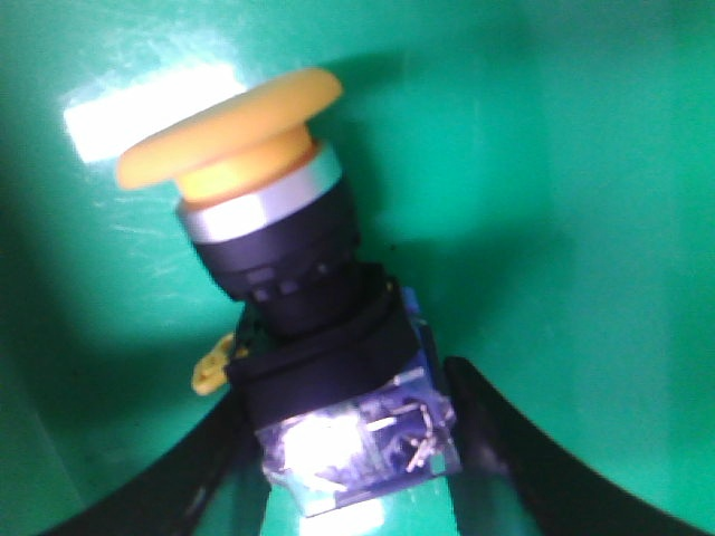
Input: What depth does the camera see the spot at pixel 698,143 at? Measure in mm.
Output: 120 mm
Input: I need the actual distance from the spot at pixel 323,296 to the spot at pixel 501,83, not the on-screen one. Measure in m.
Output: 0.060 m
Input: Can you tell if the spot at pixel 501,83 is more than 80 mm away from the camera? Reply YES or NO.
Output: YES
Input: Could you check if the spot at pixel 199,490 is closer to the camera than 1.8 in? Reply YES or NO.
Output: NO
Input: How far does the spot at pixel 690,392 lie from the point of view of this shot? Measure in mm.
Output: 139 mm
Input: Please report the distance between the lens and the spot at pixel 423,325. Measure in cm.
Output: 10.2 cm
